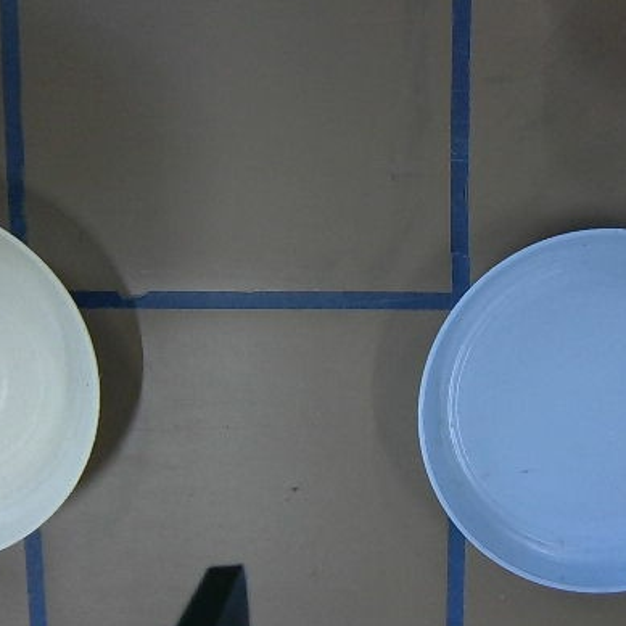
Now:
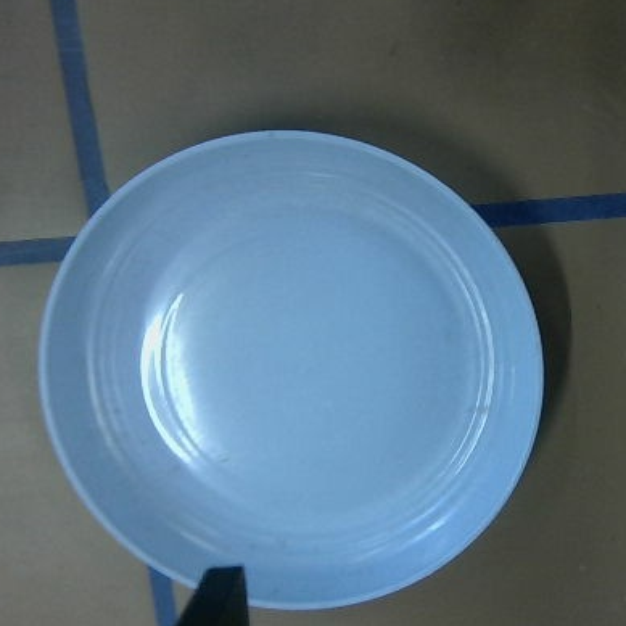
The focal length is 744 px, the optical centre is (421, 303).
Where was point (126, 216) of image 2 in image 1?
[496, 280]
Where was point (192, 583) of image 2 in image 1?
[504, 563]
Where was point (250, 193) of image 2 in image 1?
[581, 271]
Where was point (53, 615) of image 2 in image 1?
[365, 591]
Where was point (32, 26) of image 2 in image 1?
[438, 142]
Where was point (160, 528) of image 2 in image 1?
[475, 521]
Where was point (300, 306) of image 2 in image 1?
[600, 357]
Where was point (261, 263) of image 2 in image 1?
[577, 322]
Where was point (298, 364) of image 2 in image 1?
[592, 401]
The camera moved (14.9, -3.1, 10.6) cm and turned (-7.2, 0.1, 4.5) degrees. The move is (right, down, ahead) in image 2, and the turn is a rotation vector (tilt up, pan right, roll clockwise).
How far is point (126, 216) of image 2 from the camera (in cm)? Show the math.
Match in image 1: (496, 280)
Lens distortion: small
Corrected for the turn = (496, 280) rotated by (7.2, -0.1, -4.5) degrees = (490, 180)
Shift in x = 490 - 126 = 364 px
Pixels from centre = 490 - 421 = 69 px
Depth = (focal length * move right - pixels from centre * move ahead) / shift = (744 * 14.9 - 69 * 10.6) / 364 = (11085.6 - 731.4) / 364 = 10354.2 / 364 = 28.4 cm
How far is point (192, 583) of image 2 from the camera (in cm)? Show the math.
Match in image 1: (504, 563)
Lens distortion: small
Corrected for the turn = (504, 563) rotated by (7.2, -0.1, -4.5) degrees = (516, 455)
Shift in x = 516 - 192 = 324 px
Pixels from centre = 516 - 421 = 95 px
Depth = (focal length * move right - pixels from centre * move ahead) / shift = (744 * 14.9 - 95 * 10.6) / 324 = (11085.6 - 1007) / 324 = 10078.6 / 324 = 31.1 cm
